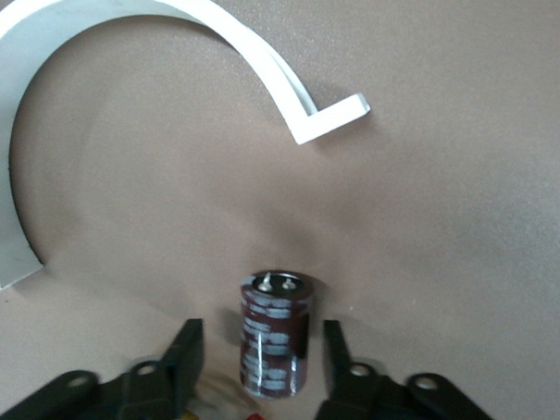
I want to know how far the curved white strip at (138,6) is from the camera.
0.133 meters

What's nearer the camera in this picture, the spot at pixel (38,395) or the spot at pixel (311,305)?
the spot at pixel (38,395)

If you measured straight from the curved white strip at (138,6) to the spot at pixel (38,395) with a ruler, what would you get?
0.133 meters

Is distance camera to the dark brown capacitor at (273,334) smaller than 0.2 meters? Return a boolean.
true

depth from camera for the spot at pixel (93,95)
0.157 meters

